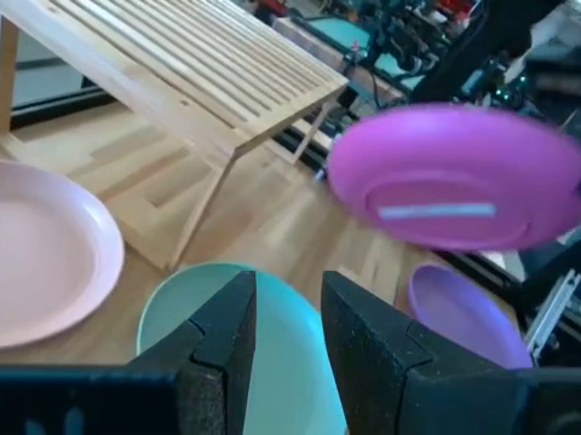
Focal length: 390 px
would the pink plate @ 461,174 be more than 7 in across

no

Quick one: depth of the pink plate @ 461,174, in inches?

Roughly 9.4 in.

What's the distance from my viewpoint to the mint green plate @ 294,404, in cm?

Around 35.7 cm.

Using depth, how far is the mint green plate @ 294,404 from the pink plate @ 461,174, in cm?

Best guess: 24.7 cm.

